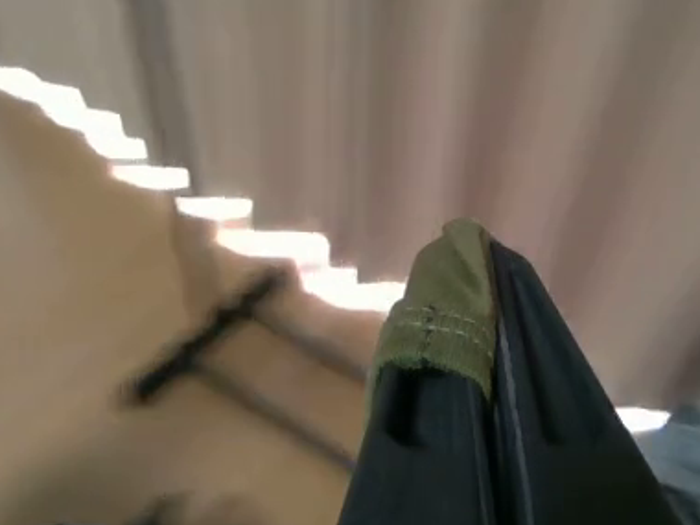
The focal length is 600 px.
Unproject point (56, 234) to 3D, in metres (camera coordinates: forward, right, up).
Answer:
(1.205, -0.546, 0.050)

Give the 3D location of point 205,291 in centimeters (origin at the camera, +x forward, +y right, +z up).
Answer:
(109.0, -24.8, -5.3)

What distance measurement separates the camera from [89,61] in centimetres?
125.4

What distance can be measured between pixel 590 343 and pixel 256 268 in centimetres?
60.6

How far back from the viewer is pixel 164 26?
1068mm

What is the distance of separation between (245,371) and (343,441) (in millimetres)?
202

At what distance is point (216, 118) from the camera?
3.708ft

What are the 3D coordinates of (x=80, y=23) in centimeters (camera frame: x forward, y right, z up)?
(119.0, -49.2, 44.2)

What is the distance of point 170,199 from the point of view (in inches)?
49.38

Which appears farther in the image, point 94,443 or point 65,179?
point 65,179

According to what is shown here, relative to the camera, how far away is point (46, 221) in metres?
1.231

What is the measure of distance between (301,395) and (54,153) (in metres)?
0.829

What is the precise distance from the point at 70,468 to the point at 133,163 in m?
0.667

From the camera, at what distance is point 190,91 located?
1.127m

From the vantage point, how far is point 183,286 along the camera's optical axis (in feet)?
3.611

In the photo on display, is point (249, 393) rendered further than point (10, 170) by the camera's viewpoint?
No

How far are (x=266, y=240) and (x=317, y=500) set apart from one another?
512mm

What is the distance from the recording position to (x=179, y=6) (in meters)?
1.004

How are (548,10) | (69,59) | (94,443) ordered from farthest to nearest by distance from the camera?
(69,59), (94,443), (548,10)

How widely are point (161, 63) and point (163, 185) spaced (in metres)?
0.255

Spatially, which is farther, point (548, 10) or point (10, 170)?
point (10, 170)

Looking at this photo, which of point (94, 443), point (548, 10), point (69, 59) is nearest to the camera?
point (548, 10)

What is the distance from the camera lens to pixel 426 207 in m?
0.973
